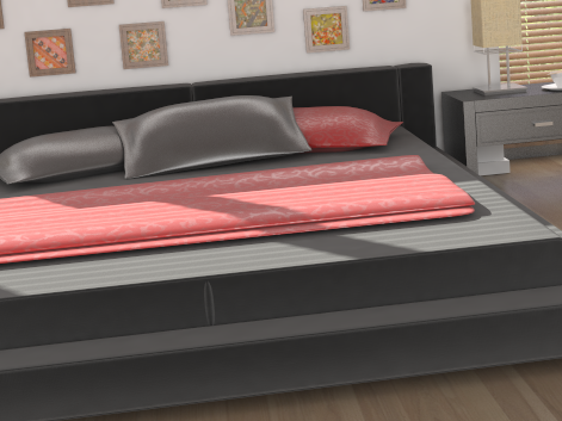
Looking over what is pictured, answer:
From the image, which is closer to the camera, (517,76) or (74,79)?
(74,79)

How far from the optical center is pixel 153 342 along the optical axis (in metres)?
2.56

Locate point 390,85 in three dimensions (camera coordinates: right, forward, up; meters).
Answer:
(0.49, 4.69, 0.56)

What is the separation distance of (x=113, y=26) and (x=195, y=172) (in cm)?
107

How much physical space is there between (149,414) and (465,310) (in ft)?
2.65

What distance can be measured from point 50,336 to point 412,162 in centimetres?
151

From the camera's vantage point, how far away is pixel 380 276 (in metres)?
2.66

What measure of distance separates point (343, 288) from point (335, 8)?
7.86ft

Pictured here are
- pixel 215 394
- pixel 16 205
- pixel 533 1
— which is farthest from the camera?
pixel 533 1

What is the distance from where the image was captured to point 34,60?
4708 mm

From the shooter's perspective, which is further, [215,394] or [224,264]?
[224,264]

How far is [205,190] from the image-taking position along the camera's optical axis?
138 inches

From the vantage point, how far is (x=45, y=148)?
4072 millimetres

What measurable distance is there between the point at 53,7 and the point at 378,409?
283cm

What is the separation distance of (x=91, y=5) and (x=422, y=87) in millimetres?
1519

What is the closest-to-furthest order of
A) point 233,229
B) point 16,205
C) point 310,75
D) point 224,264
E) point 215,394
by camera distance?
point 215,394
point 224,264
point 233,229
point 16,205
point 310,75

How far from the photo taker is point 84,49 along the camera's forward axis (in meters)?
4.73

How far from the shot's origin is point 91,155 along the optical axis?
408 centimetres

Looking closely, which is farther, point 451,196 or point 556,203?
point 556,203

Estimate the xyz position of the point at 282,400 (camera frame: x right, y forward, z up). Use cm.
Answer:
(0, 263, -46)

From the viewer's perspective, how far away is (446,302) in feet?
8.70

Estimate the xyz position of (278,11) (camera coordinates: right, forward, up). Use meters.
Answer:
(-0.01, 4.76, 0.90)

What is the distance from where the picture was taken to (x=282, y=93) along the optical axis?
4.66m
